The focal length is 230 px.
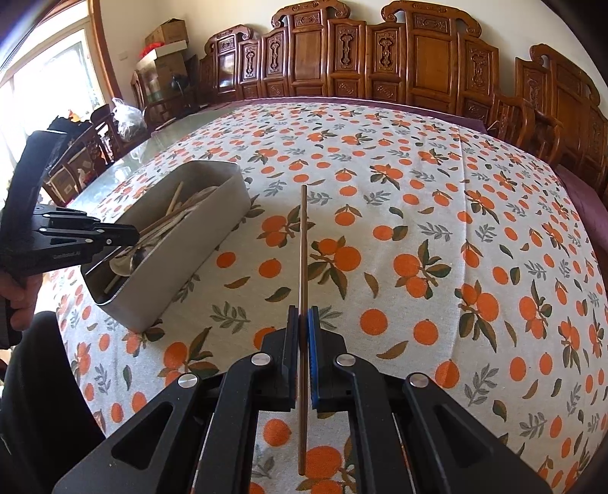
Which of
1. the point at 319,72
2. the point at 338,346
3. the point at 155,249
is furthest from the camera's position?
the point at 319,72

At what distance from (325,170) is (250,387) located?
29.9cm

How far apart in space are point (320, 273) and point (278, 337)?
4.32 inches

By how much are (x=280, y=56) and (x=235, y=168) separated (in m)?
1.44

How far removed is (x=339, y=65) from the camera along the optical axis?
3.176ft

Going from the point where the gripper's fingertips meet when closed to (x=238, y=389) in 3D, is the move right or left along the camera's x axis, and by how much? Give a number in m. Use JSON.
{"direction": "left", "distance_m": 0.021}

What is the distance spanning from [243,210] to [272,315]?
0.442ft

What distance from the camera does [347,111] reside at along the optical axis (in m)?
0.50

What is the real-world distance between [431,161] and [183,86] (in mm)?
1952

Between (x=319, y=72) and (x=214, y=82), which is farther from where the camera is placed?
(x=214, y=82)

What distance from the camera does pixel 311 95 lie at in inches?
45.90

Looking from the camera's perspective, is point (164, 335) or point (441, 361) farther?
point (164, 335)

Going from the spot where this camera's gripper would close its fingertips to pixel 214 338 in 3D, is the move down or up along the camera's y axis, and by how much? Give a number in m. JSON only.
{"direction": "down", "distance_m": 0.030}

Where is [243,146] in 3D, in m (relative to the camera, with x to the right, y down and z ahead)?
(-0.120, -0.221, 0.422)

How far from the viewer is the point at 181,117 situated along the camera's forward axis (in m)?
1.36

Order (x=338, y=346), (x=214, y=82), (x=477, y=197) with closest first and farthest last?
1. (x=338, y=346)
2. (x=477, y=197)
3. (x=214, y=82)

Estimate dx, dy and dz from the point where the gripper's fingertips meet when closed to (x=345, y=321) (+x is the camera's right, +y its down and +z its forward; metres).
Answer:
(0.031, 0.013, 0.041)

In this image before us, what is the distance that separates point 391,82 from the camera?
0.90 m

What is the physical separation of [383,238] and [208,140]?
19.64 inches

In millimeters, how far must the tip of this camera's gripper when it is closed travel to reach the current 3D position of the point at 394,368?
76

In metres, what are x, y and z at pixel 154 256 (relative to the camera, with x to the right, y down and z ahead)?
(-0.125, 0.000, 0.169)

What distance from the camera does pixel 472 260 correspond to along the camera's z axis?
185mm

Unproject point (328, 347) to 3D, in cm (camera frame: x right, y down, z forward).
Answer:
(1.1, 3.8, 9.2)

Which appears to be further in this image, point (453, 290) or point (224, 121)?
point (224, 121)

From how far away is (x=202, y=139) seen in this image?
1.694 ft

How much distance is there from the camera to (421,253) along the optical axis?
0.658 ft

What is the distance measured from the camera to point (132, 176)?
18.11 inches
